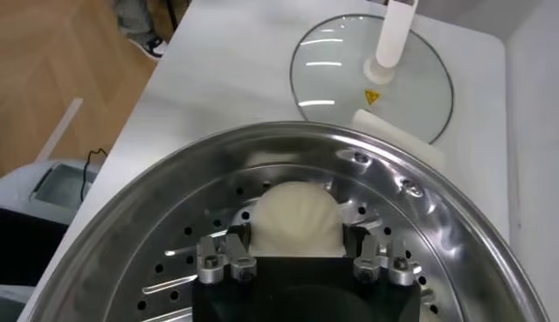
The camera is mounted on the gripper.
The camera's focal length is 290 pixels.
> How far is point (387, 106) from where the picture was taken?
48.4 centimetres
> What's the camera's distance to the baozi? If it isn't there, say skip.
23.1 centimetres
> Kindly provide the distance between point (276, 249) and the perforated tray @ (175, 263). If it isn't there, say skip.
8.2 centimetres
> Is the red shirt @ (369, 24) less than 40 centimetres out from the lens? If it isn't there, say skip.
skip
